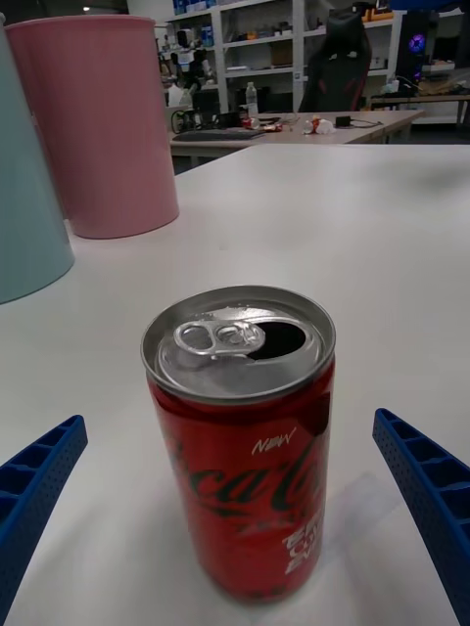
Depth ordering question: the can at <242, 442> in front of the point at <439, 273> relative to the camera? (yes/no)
yes

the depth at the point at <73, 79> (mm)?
383 mm

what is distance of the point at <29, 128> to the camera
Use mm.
346 mm

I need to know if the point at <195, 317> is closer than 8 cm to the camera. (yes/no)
no

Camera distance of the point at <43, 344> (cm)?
29.2 cm

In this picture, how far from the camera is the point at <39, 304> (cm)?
35.0 cm

